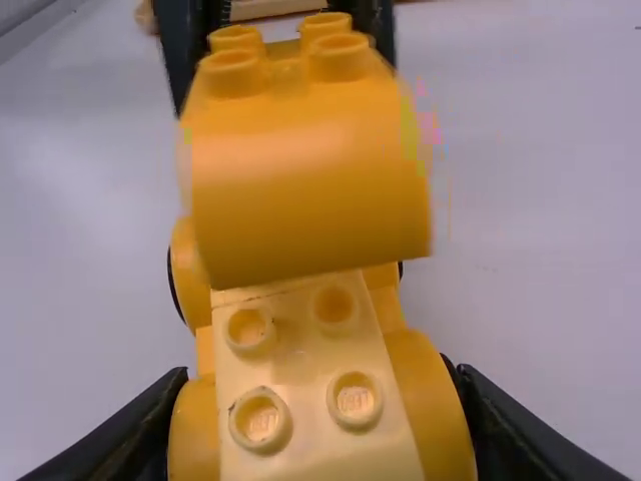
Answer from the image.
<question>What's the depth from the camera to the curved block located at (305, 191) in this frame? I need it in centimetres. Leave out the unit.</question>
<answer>5.2</answer>
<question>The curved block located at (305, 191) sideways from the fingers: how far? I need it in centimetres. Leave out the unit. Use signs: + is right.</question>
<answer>-0.3</answer>
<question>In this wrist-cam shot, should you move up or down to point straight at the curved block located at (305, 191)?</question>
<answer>up</answer>
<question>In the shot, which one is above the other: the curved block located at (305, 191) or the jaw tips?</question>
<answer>the curved block located at (305, 191)</answer>
